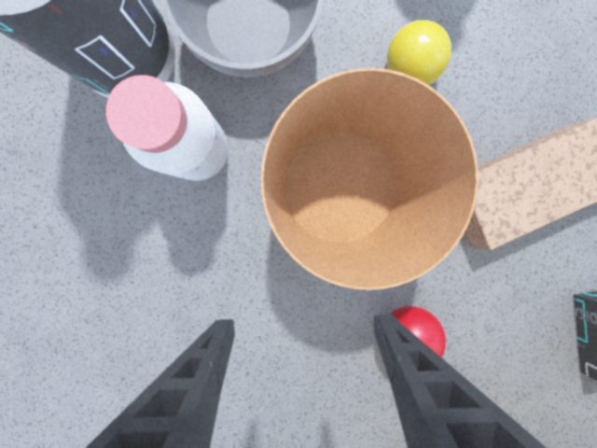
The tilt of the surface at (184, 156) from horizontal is 66 degrees.
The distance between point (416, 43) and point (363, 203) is 10.3 cm.
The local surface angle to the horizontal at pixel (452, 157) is 86 degrees.
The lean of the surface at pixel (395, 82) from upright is 2 degrees.
